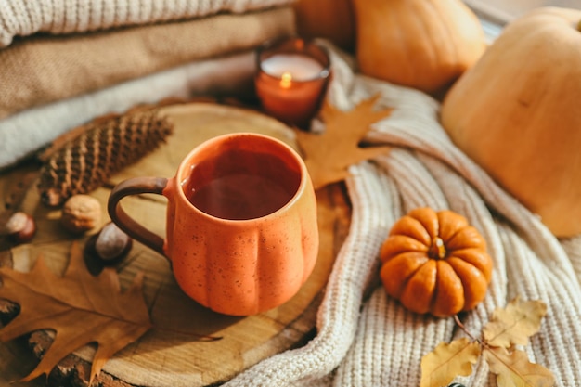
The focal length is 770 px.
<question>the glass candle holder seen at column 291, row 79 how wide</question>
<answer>75mm</answer>
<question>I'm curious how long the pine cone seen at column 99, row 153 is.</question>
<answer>107mm</answer>
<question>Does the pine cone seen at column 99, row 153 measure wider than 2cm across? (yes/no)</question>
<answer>yes</answer>
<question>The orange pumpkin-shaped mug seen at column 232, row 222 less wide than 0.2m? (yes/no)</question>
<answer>yes</answer>
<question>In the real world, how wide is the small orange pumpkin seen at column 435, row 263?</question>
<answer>75mm</answer>
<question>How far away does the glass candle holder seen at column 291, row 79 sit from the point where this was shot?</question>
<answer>633mm</answer>
